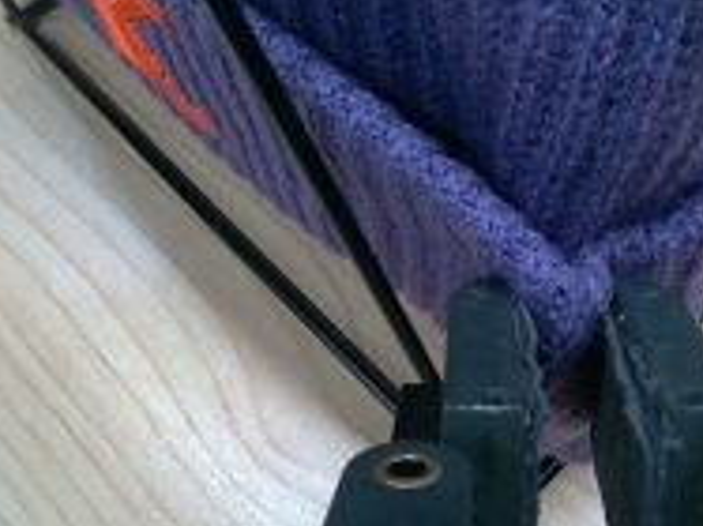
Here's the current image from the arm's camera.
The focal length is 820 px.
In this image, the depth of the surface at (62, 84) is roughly 23.4 centimetres.
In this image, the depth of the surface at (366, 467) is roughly 6.8 centimetres.
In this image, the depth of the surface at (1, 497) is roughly 18.0 centimetres.
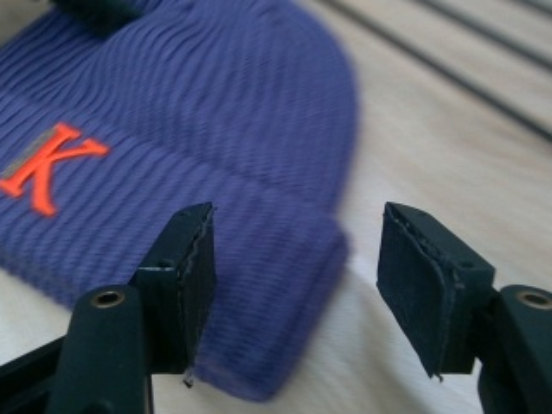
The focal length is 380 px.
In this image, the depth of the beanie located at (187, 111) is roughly 17.2 centimetres.
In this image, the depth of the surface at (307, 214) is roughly 13.3 centimetres.
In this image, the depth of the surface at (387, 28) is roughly 19.6 centimetres.
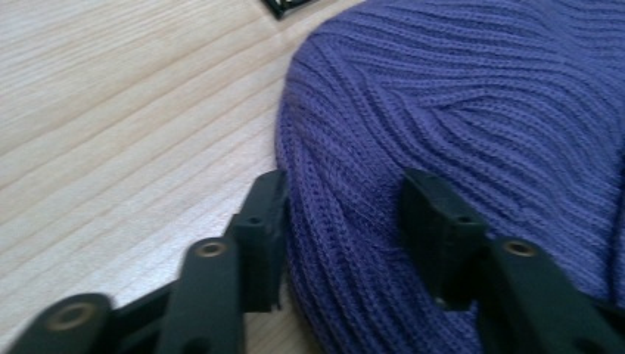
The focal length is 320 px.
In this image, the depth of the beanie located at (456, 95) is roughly 10.8 centimetres.
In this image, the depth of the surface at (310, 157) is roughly 9.9 centimetres.
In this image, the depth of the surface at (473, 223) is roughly 6.8 centimetres.
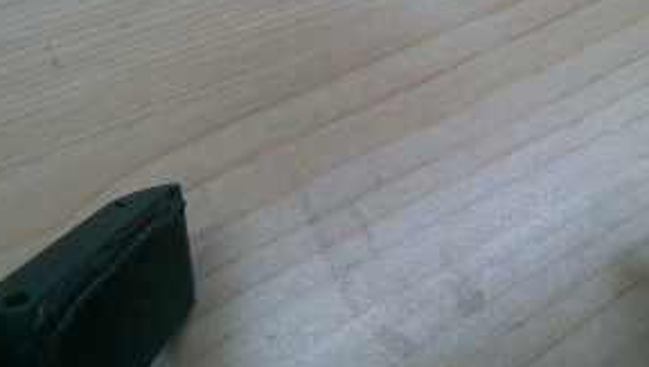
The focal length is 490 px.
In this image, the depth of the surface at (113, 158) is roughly 11.7 centimetres.
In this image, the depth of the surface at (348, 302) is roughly 9.7 centimetres.
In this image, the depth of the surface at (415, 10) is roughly 12.8 centimetres.
